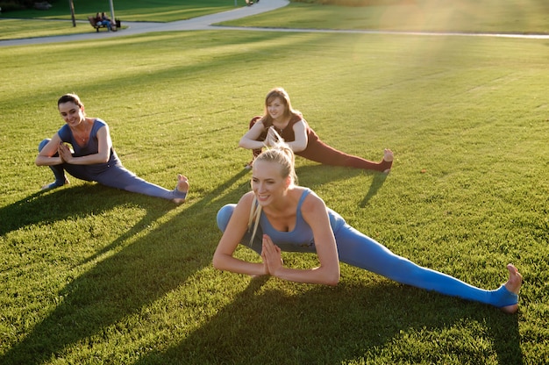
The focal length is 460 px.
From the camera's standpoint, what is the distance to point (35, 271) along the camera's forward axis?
4281 mm

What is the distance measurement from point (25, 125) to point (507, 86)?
1150 centimetres

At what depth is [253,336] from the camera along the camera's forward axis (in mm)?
3330

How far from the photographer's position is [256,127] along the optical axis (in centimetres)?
632

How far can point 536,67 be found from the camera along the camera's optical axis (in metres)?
14.9

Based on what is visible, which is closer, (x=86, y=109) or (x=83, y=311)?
(x=83, y=311)

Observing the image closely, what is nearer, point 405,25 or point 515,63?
point 515,63

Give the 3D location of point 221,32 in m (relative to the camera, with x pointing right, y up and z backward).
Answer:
(-3.34, 9.41, -29.12)

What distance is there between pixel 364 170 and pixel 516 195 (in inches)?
77.4

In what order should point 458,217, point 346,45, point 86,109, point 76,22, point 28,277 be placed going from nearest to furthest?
1. point 28,277
2. point 458,217
3. point 86,109
4. point 346,45
5. point 76,22

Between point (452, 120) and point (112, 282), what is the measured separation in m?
7.25

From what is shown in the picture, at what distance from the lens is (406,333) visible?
10.8 feet

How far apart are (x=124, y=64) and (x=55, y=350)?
1577 centimetres

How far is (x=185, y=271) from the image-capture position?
4.19 meters

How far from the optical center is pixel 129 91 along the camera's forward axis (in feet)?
41.6

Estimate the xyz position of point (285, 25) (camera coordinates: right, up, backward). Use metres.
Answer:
(0.79, 11.22, -33.16)

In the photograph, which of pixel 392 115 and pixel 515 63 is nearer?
pixel 392 115

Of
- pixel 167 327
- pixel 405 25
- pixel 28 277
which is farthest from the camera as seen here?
pixel 405 25

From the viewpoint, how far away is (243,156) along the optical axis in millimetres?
7402

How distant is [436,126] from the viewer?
340 inches

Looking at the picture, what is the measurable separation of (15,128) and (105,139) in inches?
184

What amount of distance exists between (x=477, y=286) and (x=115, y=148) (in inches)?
242

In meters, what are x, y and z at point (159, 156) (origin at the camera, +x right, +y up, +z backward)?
(-1.86, 0.42, -7.45)
